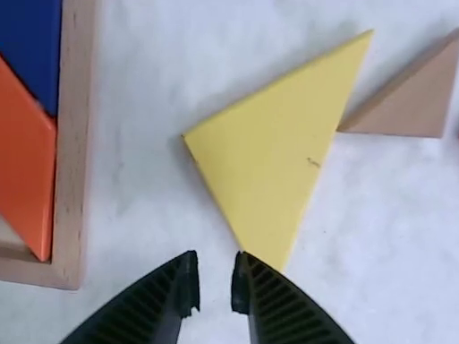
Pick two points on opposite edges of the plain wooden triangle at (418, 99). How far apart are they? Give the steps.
Physical span: about 2.3 cm
Edge pixels: (396, 73), (443, 129)
Apparent span = sqrt((443 - 396)^2 + (129 - 73)^2) = 73 px
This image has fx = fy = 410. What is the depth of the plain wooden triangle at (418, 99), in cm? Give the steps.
Distance = focal length * physical span / apparent span = 410 * 2.3 / 73 = 12.9 cm
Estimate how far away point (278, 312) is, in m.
0.093
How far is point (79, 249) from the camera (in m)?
0.152
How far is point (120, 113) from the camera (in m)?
0.137
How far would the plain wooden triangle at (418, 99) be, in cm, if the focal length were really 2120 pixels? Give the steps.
Distance = focal length * physical span / apparent span = 2120 * 2.3 / 73 = 66.8 cm
